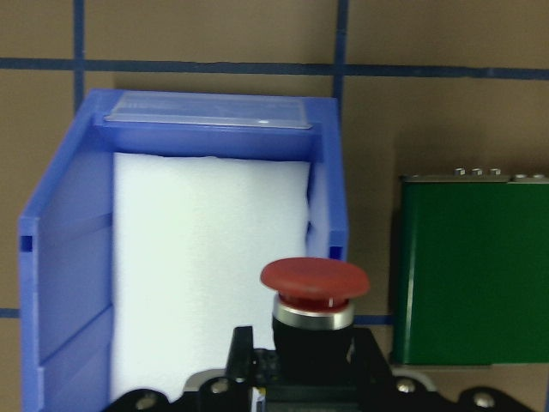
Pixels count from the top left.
the surface at (78, 81)-the surface at (302, 310) closer to camera: surface at (302, 310)
the surface at (142, 369) → the surface at (453, 254) length (cm): 28.9
depth reading for the surface at (453, 344) (cm): 32.2
the surface at (81, 37) z-depth (cm): 35.5
the surface at (453, 254) distance from viewpoint (cm): 31.3
